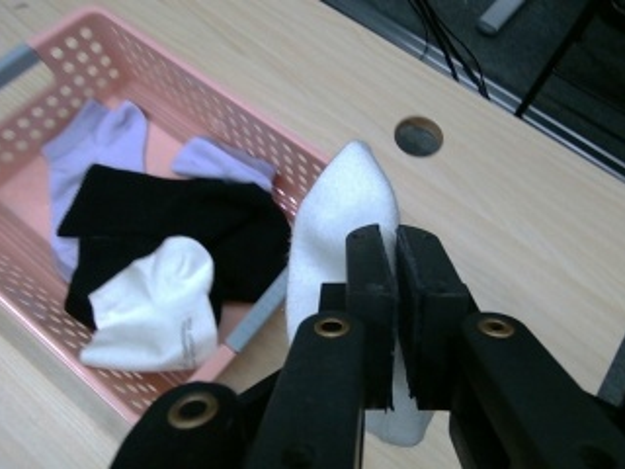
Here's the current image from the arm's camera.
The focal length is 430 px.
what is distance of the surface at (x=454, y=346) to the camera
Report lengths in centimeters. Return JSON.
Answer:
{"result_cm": 7.5}
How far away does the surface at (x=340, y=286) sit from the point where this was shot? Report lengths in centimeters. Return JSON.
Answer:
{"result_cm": 9.5}
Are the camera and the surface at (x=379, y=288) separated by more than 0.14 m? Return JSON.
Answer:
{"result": false}
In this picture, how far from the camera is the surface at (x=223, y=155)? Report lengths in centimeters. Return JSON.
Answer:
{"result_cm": 38.1}
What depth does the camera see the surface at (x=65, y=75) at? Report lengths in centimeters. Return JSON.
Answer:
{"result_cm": 39.2}
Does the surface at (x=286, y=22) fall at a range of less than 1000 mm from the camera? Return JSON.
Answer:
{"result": true}
